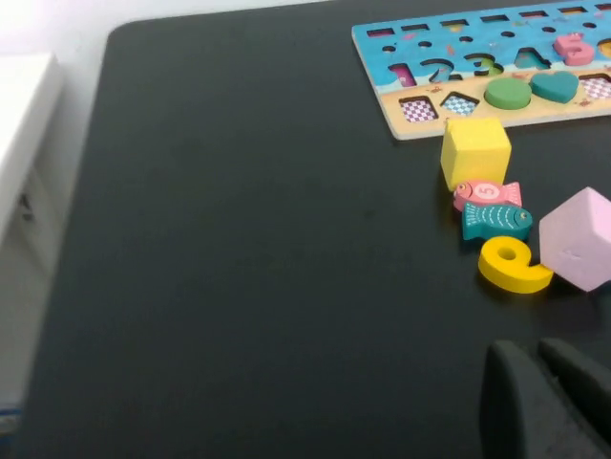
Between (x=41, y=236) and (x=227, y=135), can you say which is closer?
(x=227, y=135)

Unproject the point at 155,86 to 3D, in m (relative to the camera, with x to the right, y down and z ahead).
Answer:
(-0.139, -0.136, 0.533)

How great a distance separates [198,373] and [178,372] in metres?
0.011

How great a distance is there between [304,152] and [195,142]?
8.9 centimetres

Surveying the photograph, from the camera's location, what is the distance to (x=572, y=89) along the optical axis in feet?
1.596

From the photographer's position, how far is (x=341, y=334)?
324 millimetres

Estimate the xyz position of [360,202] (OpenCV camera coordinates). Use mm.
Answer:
(37, -23, 408)

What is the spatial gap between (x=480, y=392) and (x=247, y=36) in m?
0.445

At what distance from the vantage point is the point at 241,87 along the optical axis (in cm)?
52.9

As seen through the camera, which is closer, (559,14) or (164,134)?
(164,134)

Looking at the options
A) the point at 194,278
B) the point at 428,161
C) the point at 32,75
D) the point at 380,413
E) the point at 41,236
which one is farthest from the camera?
the point at 41,236

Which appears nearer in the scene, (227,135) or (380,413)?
(380,413)

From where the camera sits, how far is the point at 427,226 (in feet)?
1.272

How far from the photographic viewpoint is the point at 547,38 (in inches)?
22.41

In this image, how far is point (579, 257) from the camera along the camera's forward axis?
32.6 cm

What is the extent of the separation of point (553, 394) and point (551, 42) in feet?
1.818

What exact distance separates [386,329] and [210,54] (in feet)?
1.213

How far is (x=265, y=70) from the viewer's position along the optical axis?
1.809ft

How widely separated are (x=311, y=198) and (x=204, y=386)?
162 mm

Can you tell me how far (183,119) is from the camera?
1.617 feet

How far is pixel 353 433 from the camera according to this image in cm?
28.0

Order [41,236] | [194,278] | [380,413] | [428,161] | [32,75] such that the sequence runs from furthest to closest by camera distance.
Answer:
[41,236], [32,75], [428,161], [194,278], [380,413]

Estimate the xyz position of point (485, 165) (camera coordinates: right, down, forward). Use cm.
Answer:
(12.1, -4.7, 39.8)
